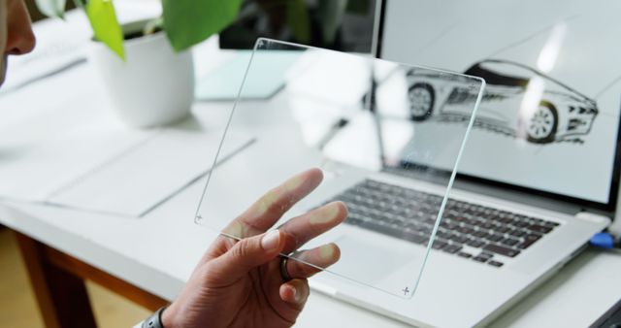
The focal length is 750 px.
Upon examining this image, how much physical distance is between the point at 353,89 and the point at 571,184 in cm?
28

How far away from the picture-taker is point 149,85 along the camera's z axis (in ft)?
3.80

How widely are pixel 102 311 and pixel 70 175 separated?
36.0 inches

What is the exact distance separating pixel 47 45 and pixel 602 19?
1.11 m

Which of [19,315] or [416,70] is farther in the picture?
[19,315]

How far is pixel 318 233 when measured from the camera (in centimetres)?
76

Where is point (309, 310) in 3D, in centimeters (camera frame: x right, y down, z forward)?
(0, 15, 79)

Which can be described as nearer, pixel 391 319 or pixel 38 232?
pixel 391 319

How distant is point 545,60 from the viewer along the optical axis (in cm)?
90

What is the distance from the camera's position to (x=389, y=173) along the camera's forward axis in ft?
2.76

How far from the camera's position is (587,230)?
0.85m

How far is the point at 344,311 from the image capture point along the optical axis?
78cm

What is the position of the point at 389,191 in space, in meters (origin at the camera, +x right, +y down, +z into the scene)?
(0.09, 0.03, 0.88)

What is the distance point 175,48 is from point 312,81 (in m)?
0.23

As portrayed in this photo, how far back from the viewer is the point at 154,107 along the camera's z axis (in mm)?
1183

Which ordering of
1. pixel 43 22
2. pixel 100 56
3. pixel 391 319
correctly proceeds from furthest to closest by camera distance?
pixel 43 22 → pixel 100 56 → pixel 391 319

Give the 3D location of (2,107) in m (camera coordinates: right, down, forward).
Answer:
(-0.54, -0.10, 1.32)

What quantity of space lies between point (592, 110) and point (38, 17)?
1712 millimetres

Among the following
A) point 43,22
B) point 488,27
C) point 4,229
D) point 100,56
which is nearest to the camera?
point 488,27

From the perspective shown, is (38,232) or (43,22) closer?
(38,232)

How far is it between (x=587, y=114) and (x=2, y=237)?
183cm

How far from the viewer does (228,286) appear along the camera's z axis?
0.76 m

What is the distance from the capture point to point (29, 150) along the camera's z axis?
1.17 metres
